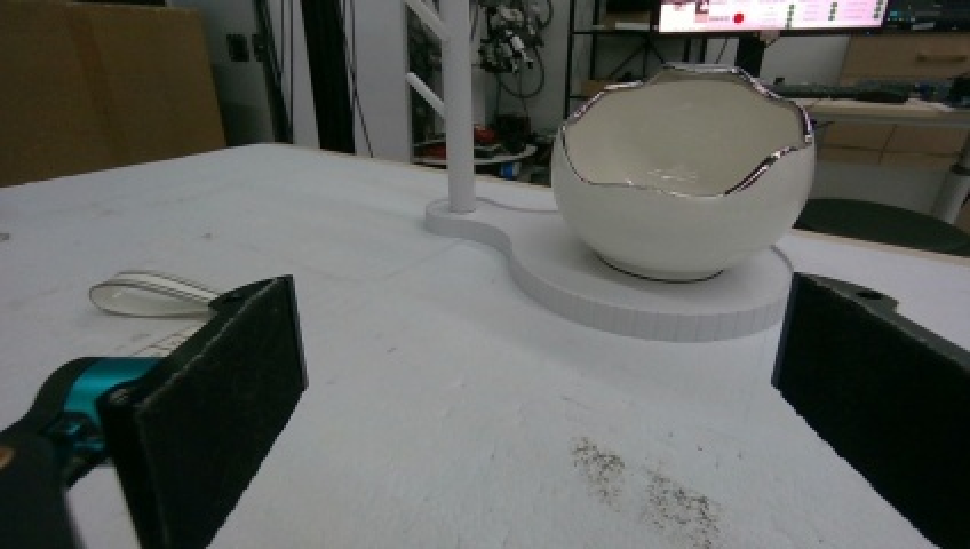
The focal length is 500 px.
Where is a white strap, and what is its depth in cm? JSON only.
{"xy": [140, 291], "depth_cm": 27.8}
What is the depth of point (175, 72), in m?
1.737
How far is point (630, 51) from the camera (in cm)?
302.2
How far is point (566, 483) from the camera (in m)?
0.163
